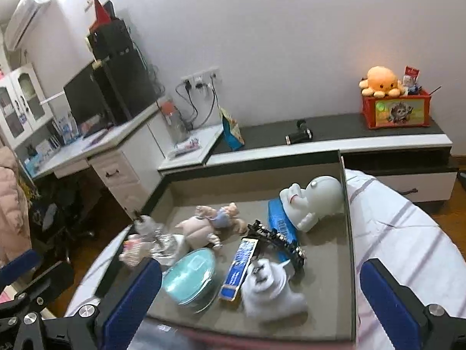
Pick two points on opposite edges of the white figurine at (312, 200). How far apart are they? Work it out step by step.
Real size ≈ 6.6 cm
Endpoints: (287, 215), (340, 185)
Size in the image = √((340 - 287)² + (215 - 185)²) = 61 px
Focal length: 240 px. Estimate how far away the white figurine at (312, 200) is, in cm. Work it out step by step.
Distance = focal length × real size / size in the image = 240 × 6.6 / 61 = 26.0 cm
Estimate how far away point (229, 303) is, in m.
0.226
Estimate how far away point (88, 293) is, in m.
0.282
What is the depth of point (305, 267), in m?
0.240
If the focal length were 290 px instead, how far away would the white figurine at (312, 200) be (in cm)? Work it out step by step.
Distance = focal length × real size / size in the image = 290 × 6.6 / 61 = 31.4 cm
